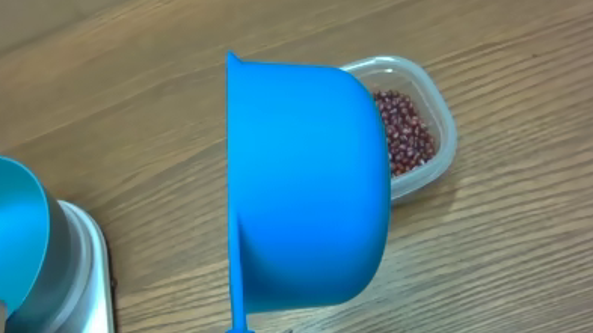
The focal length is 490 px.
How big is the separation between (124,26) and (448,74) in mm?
377

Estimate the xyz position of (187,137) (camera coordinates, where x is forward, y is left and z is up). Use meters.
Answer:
(0.488, 0.110, 0.028)

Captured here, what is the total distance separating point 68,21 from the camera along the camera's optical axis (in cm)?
60.9

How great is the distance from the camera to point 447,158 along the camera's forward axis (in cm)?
35.0

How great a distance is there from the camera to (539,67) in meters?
0.455

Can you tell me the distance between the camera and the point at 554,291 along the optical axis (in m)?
0.363

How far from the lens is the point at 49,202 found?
35.8cm

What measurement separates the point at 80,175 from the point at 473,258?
0.380m

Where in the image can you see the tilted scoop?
[305, 180]

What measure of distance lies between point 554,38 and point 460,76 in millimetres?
90

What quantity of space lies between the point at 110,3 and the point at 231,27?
0.583 ft

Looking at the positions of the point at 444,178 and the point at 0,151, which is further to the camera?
the point at 0,151

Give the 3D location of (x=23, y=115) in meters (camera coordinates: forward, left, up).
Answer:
(0.548, 0.317, 0.060)

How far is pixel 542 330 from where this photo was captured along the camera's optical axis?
35.2cm

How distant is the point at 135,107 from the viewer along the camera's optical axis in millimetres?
521

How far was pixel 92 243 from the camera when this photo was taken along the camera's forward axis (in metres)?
0.424

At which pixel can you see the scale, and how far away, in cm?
(94, 300), 39.9 cm

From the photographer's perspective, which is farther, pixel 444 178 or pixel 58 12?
pixel 58 12

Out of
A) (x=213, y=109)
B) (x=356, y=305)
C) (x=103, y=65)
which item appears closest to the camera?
(x=356, y=305)
